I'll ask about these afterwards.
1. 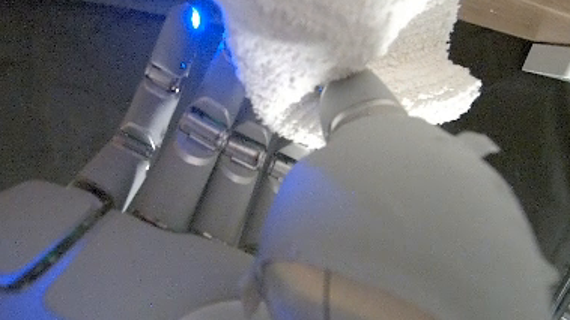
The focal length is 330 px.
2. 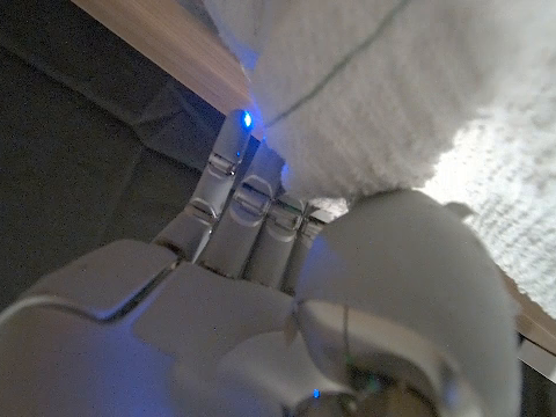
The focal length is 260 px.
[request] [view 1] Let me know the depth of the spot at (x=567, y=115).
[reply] Somewhere near 74.9 centimeters.
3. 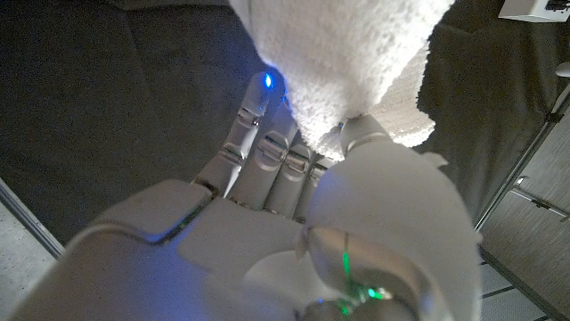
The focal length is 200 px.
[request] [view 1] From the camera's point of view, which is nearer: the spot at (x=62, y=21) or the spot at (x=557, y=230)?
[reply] Pretty sure it's the spot at (x=62, y=21).
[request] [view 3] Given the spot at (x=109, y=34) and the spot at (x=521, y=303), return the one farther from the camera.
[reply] The spot at (x=521, y=303) is further.
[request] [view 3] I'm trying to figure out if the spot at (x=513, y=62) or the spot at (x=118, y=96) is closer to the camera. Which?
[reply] The closer one is the spot at (x=118, y=96).
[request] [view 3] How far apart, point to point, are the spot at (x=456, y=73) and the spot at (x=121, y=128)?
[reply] Around 87.5 centimeters.
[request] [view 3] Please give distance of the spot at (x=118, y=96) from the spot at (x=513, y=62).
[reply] Approximately 103.6 centimeters.
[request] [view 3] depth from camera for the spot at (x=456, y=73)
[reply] Around 56.6 centimeters.
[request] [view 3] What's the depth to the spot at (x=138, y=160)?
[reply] I'd estimate 47.4 centimeters.
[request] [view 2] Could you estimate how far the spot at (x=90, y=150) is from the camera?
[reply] Approximately 37.8 centimeters.
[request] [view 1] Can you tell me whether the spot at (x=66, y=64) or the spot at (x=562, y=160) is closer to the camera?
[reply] The spot at (x=66, y=64) is the nearer one.
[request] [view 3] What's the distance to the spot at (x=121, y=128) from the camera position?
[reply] Maybe 43.6 centimeters.
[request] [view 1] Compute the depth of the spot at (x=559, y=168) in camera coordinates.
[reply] 78.6 centimeters or so.
